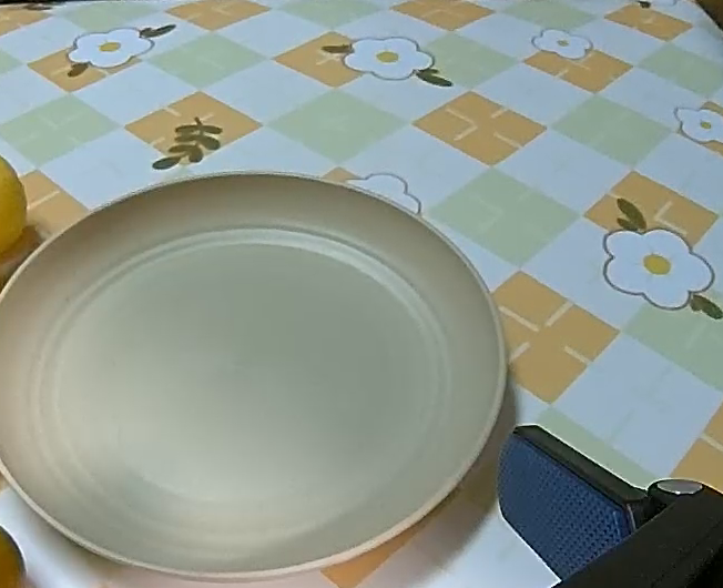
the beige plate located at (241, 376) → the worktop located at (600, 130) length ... 26.1 centimetres
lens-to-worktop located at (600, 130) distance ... 45.5 centimetres
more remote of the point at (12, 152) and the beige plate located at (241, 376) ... the point at (12, 152)
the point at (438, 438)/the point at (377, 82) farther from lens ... the point at (377, 82)
